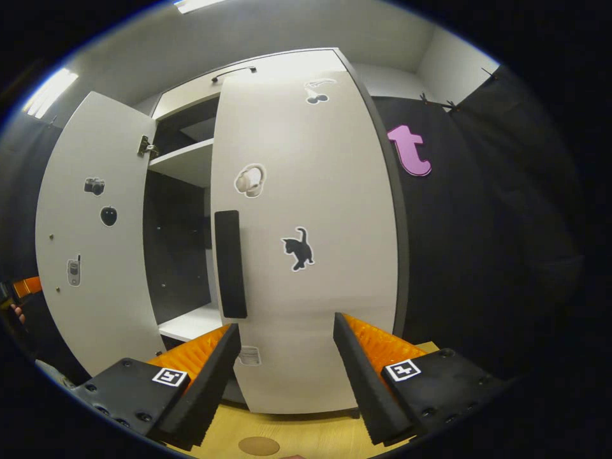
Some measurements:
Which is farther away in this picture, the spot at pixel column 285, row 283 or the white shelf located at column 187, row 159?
the white shelf located at column 187, row 159

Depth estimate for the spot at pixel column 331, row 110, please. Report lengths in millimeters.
289 millimeters

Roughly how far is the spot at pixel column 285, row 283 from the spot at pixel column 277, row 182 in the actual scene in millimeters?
164 millimeters

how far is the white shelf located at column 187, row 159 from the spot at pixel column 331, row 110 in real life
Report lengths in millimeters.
347 millimeters

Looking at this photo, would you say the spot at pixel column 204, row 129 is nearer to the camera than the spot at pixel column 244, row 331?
nope

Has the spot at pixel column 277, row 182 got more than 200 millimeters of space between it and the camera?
yep

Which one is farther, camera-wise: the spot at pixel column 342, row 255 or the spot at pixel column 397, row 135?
the spot at pixel column 397, row 135

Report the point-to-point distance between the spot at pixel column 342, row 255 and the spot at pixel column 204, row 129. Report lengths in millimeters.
577 millimeters

